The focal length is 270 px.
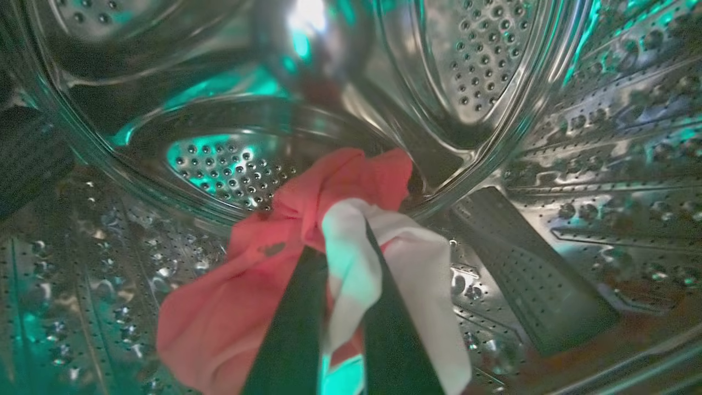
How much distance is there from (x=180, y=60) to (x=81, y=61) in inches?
2.98

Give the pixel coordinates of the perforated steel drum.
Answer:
(604, 137)

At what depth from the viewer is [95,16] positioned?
20.2 cm

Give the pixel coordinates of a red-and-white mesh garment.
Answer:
(351, 181)

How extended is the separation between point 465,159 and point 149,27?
36.5cm

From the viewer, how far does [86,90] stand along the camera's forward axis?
0.715 feet

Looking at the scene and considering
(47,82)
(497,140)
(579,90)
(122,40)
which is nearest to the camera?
(47,82)

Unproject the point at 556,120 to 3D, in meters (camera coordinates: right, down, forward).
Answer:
(0.228, -0.076, 0.289)

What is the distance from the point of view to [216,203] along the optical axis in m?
0.311

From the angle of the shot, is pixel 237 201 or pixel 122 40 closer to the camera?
pixel 122 40

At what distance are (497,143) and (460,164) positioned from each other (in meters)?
0.050

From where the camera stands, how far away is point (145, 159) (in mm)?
270

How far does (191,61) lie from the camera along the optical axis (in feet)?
0.860

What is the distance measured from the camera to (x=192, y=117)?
288 millimetres

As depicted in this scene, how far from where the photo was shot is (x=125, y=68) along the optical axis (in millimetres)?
236

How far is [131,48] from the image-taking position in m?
0.229

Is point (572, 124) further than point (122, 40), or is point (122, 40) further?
point (572, 124)

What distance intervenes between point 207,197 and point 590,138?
0.403 meters

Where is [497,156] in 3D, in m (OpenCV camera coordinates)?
(0.190, -0.042, 0.343)
